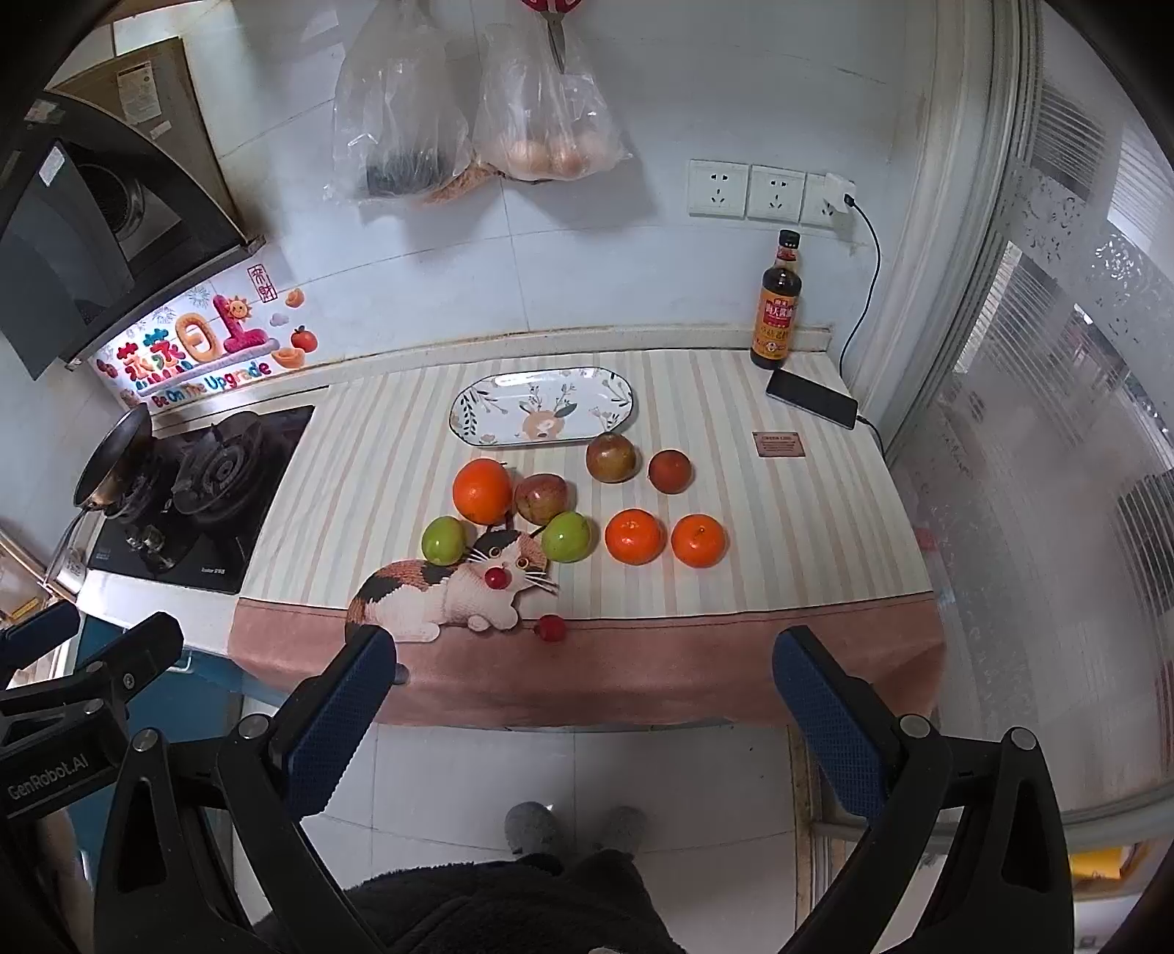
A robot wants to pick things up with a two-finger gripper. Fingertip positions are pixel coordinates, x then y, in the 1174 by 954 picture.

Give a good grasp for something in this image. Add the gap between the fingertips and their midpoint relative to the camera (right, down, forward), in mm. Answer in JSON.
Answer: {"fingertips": [[671, 522], [719, 573]], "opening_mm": 87, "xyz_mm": [133, 57, 527]}

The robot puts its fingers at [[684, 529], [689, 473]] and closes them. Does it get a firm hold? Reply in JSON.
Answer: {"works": false, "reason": "finger_hits_object"}

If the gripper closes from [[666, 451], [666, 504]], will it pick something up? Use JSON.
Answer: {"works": true}

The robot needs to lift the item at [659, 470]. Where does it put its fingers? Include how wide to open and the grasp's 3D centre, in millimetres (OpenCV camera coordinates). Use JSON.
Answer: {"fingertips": [[643, 484], [695, 470]], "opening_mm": 73, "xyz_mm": [111, -29, 578]}

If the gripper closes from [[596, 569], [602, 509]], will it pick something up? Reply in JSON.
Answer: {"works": false, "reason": "slips"}

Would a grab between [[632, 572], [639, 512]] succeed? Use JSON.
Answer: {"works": true}

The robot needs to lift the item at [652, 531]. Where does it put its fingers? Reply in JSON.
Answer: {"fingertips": [[599, 539], [667, 540]]}

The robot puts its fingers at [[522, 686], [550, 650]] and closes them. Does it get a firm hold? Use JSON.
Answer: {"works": false, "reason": "misses"}

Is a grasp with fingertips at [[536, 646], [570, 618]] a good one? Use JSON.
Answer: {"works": true}

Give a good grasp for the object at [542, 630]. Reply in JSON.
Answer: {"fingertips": [[527, 641], [574, 622]]}

